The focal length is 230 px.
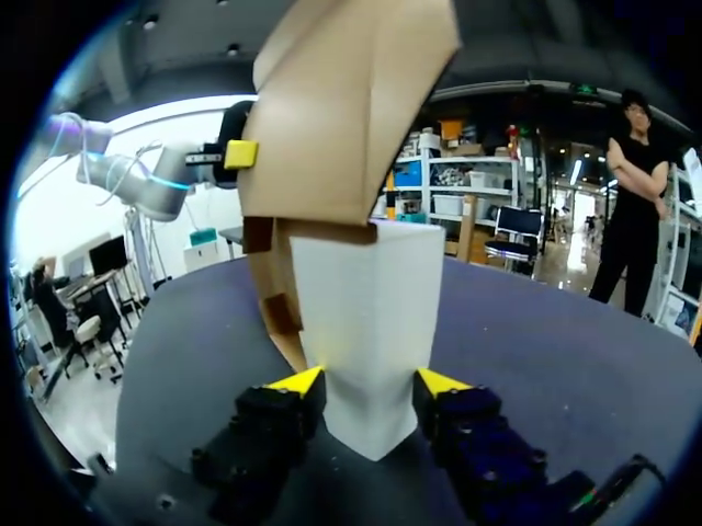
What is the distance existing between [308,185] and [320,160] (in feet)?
0.043

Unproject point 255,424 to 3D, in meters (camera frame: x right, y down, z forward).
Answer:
(-0.039, 0.049, 0.061)

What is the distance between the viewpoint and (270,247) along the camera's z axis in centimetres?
24.4

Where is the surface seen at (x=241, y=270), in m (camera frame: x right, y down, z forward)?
(-0.329, -0.030, 0.539)

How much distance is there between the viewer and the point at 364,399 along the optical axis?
0.299ft

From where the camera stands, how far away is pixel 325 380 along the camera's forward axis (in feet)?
0.358

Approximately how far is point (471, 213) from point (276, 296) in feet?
7.896

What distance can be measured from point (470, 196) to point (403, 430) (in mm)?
2532

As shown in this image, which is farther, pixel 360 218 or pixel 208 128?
pixel 208 128

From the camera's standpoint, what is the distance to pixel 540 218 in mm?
1163

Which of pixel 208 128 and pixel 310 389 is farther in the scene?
pixel 208 128

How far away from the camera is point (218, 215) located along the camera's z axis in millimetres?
2349

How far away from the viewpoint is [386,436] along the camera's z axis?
0.112 m

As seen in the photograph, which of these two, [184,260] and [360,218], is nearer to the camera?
[360,218]

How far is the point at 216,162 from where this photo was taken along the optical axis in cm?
19.8

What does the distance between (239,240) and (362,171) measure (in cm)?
137.5

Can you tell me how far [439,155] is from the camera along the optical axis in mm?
2491
